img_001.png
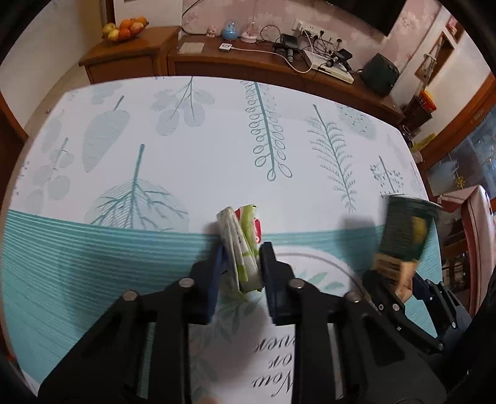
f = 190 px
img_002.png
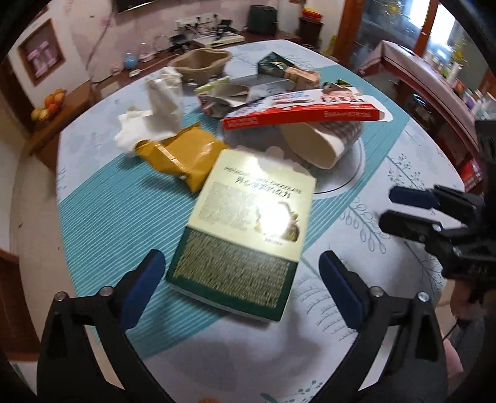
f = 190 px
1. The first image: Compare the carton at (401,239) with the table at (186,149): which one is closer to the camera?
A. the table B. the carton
B
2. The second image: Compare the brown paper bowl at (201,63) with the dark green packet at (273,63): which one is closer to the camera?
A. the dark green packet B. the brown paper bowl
A
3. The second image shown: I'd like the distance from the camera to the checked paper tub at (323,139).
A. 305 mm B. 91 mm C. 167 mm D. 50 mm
C
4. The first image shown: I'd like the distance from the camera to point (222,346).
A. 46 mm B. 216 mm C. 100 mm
C
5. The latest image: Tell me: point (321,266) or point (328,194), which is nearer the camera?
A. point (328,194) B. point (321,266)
B
